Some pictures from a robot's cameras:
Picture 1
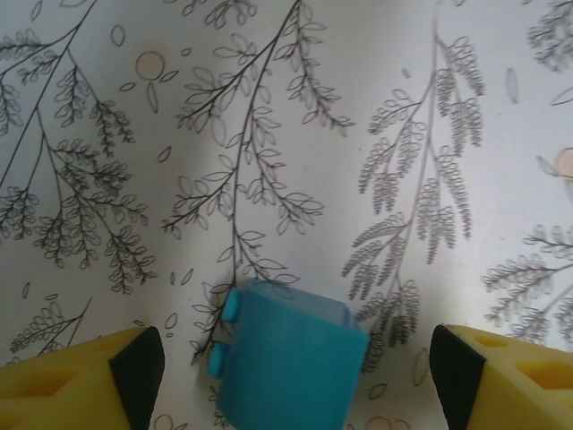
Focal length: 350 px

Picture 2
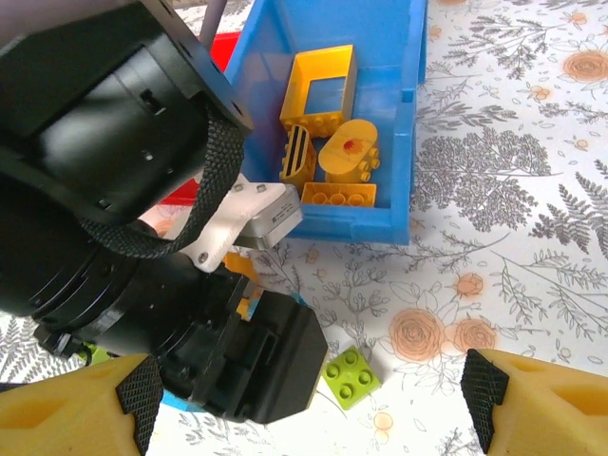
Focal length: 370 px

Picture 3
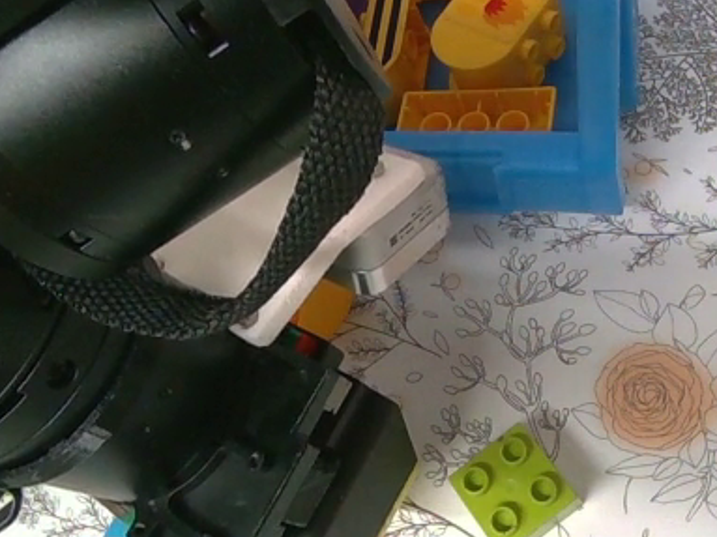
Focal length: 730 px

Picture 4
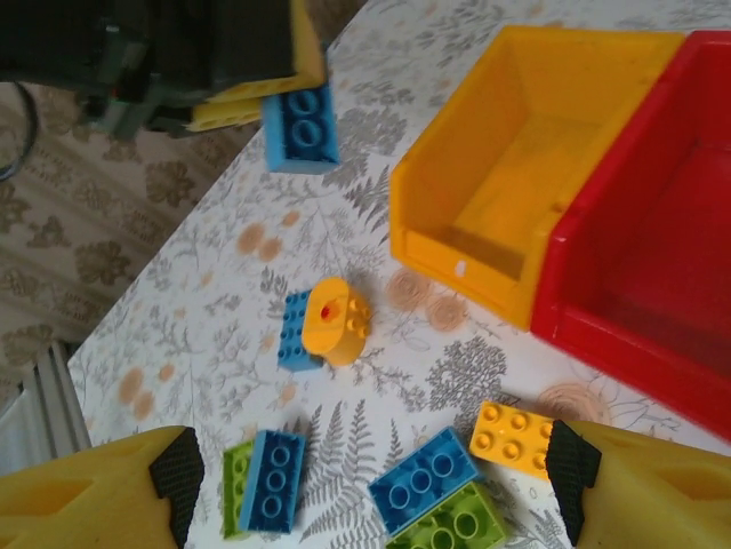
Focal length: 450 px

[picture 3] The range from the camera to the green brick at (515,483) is 23.4 cm.
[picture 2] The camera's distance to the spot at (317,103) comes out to 40.5 cm.
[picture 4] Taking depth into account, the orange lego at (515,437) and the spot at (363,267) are 19.1 cm apart.
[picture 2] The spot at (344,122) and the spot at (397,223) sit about 14.0 cm from each other.
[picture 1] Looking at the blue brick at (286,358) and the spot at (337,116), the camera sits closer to the blue brick at (286,358).
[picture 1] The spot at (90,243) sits 10.5 cm from the camera.
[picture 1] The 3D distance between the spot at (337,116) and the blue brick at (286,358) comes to 7.0 cm.
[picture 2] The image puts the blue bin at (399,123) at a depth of 23.1 cm.
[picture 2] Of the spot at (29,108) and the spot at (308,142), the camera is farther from the spot at (308,142).
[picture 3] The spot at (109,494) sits 17.8 cm from the camera.
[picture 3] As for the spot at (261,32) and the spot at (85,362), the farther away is the spot at (85,362).
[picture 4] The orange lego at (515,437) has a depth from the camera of 24.5 cm.
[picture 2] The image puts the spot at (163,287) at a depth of 16.2 cm.
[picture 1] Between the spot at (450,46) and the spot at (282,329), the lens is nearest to the spot at (282,329).
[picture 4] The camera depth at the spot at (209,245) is 52.3 cm.
